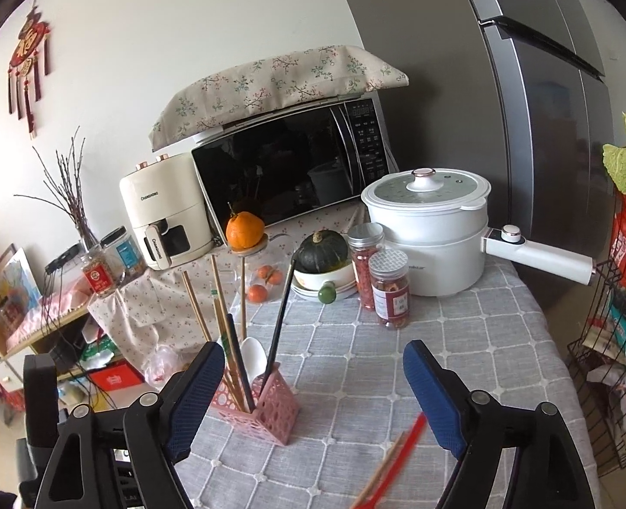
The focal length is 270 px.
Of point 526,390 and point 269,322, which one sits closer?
point 526,390

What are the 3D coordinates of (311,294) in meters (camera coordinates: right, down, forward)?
(-0.003, 0.074, 0.489)

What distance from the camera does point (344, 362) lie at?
37.5 centimetres

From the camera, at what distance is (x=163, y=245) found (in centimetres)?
58.6

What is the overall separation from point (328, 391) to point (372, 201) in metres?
0.30

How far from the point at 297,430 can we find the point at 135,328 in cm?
63.8

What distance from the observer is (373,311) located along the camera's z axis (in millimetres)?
454

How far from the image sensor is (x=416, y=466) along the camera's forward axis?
206mm

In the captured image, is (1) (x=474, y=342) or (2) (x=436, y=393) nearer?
(2) (x=436, y=393)

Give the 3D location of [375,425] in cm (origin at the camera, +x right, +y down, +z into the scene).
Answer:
(7.7, 20.7, 27.1)

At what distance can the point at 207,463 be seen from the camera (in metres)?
0.26

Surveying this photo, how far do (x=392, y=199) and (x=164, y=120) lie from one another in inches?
18.62

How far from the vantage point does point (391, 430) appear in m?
0.26

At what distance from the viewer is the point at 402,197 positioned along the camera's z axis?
1.353ft

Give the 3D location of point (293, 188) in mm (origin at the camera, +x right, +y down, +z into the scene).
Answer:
(-46, -156, 619)

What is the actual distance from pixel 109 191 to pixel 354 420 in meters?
1.03

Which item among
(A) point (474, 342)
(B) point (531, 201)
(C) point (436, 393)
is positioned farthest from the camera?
(B) point (531, 201)

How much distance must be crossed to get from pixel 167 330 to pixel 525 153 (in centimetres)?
100.0

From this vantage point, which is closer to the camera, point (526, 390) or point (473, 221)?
point (526, 390)

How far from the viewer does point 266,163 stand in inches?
22.65

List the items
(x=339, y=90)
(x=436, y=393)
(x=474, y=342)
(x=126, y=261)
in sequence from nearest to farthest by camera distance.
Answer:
(x=436, y=393) < (x=474, y=342) < (x=339, y=90) < (x=126, y=261)

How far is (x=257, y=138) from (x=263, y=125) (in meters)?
0.03

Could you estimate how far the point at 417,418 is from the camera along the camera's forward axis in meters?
0.26
